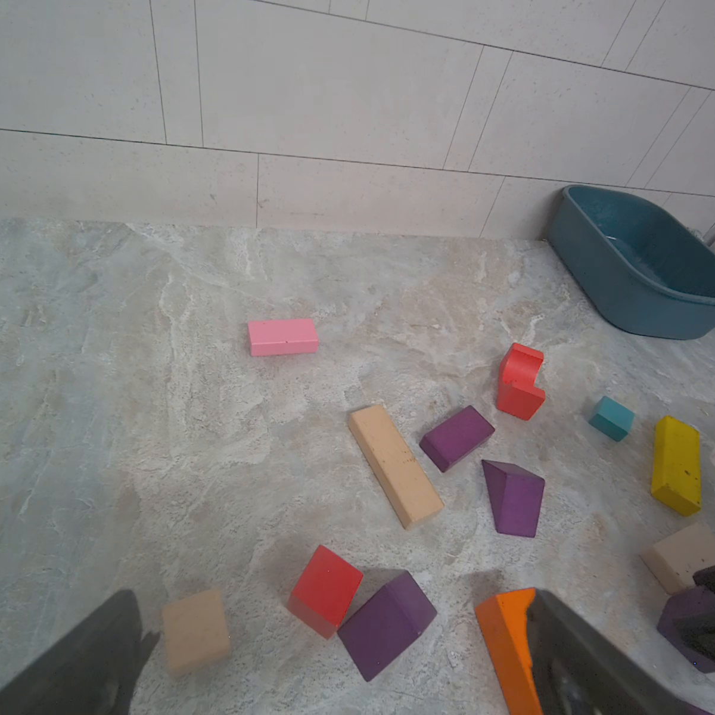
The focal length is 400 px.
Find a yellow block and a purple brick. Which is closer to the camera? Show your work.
Yellow block: pixel (675, 490), depth ≈ 31.7 cm
Purple brick: pixel (397, 614), depth ≈ 21.5 cm
Compare the depths: 21.5 < 31.7
Answer: purple brick
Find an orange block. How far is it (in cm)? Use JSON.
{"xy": [500, 612], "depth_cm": 22.7}
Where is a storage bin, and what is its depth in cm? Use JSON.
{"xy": [671, 264], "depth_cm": 56.1}
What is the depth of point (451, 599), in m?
0.249
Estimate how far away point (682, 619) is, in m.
0.247
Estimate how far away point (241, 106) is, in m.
0.414
